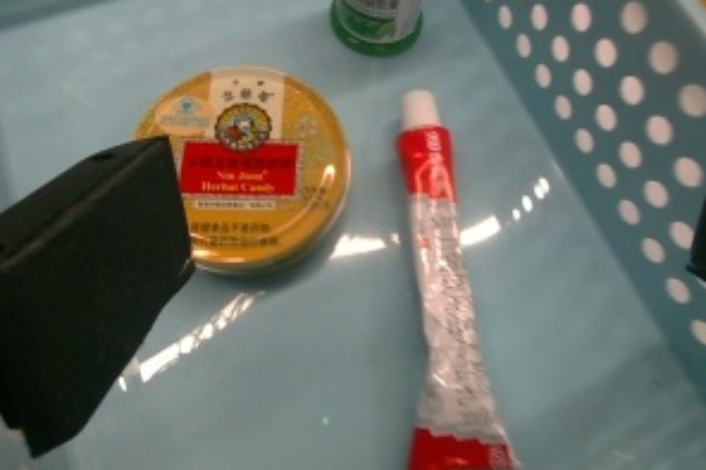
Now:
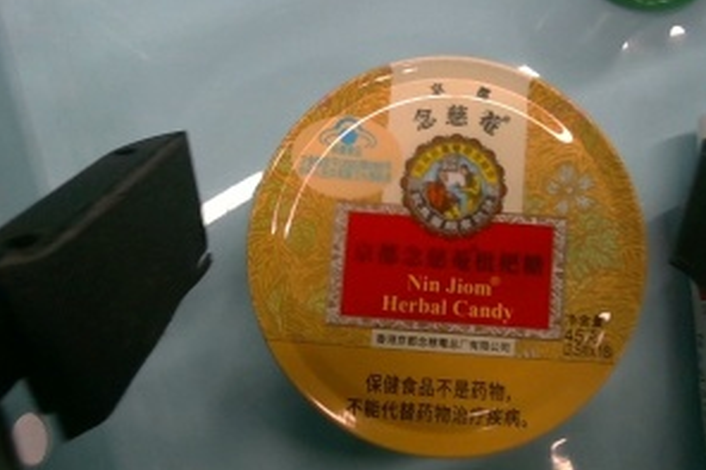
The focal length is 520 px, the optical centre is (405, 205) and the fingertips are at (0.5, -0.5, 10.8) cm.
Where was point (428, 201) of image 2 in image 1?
[229, 135]
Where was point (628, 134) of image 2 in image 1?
[370, 119]
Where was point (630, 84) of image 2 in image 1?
[371, 93]
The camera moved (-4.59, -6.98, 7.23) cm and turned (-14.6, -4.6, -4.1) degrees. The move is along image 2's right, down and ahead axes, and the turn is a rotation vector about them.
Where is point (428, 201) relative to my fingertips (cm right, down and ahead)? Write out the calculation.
In image 1: (229, 135)
Lens distortion: small
Corrected for the turn = (229, 135) rotated by (14.6, 4.6, 4.1) degrees = (274, -16)
Shift in y = -16 - 201 = -217 px
Pixels from centre = -16 - 205 = -221 px
Depth = (focal length × move down - pixels from centre × move ahead) / shift = (520 × (-6.98) - (-221) × 7.23) / (-217) = (-3629.6 - (-1597.83)) / (-217) = -2031.77 / (-217) = 9.4 cm
Right of the camera = (x - centre x) × depth / focal length = (428 - 405) × 9.4 / 520 = 0.4 cm
Down from the camera = (y - centre y) × depth / focal length = (201 - 205) × 9.4 / 520 = -0.1 cm
Offset = (right, down, depth) - fingertips = (0.4, -0.1, 9.4) - (0.5, -0.5, 10.8) = (-0.1, 0.4, -1.4) cm
Between the fingers? yes
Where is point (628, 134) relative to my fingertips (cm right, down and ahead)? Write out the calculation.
In image 1: (370, 119)
Lens distortion: small
Corrected for the turn = (370, 119) rotated by (14.6, 4.6, 4.1) degrees = (423, -27)
Shift in x = 423 - 628 = -205 px
Pixels from centre = 423 - 405 = 18 px
Depth = (focal length × move right - pixels from centre × move ahead) / shift = (520 × (-4.59) - 18 × 7.23) / (-205) = (-2386.8 - 130.14) / (-205) = -2516.94 / (-205) = 12.3 cm
Right of the camera = (x - centre x) × depth / focal length = (628 - 405) × 12.3 / 520 = 5.3 cm
Down from the camera = (y - centre y) × depth / focal length = (134 - 205) × 12.3 / 520 = -1.7 cm
Offset = (right, down, depth) - fingertips = (5.3, -1.7, 12.3) - (0.5, -0.5, 10.8) = (4.8, -1.2, 1.5) cm
Between the fingers? no
